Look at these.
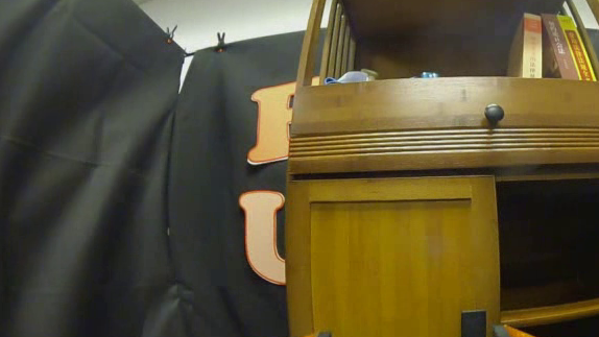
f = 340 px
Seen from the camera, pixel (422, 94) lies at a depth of 44.8 centimeters.
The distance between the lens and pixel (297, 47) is 122.8 centimeters.
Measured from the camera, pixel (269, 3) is 205.8 centimeters away.
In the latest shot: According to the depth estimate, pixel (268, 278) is 96.6 centimeters from the camera.
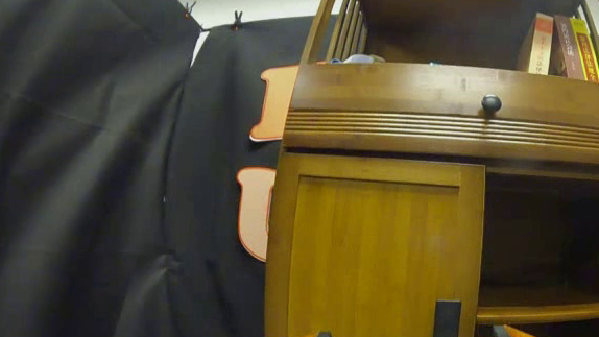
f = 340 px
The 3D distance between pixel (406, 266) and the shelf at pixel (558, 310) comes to 24.7 centimeters.
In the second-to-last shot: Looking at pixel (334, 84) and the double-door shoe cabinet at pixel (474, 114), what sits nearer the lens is the double-door shoe cabinet at pixel (474, 114).
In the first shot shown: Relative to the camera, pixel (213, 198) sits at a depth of 108.2 centimeters.
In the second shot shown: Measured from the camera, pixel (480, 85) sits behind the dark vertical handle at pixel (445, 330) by 9.4 centimeters.
